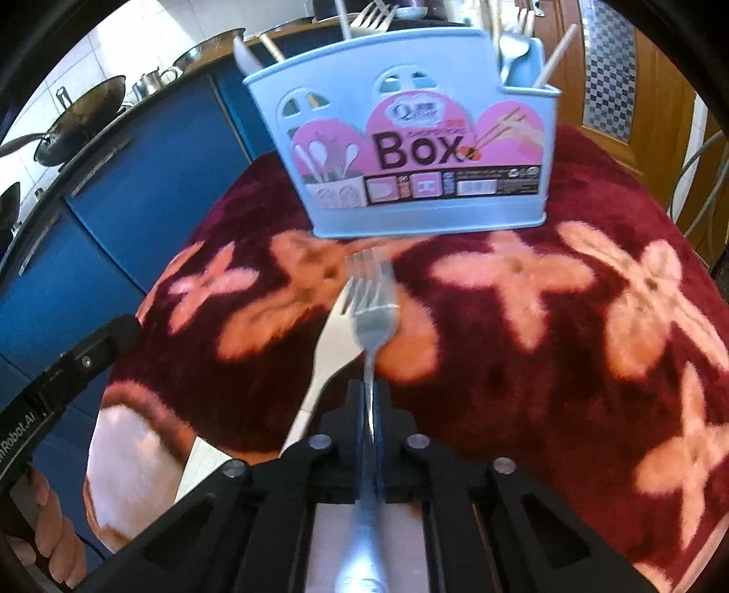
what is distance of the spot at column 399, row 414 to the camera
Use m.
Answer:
0.096 m
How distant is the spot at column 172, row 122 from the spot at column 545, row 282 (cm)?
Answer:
64.2 cm
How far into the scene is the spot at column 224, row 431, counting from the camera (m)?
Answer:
0.130 m
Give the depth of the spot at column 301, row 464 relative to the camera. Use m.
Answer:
0.068 m
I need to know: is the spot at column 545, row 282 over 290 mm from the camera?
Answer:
no
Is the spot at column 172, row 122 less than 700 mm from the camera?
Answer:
yes
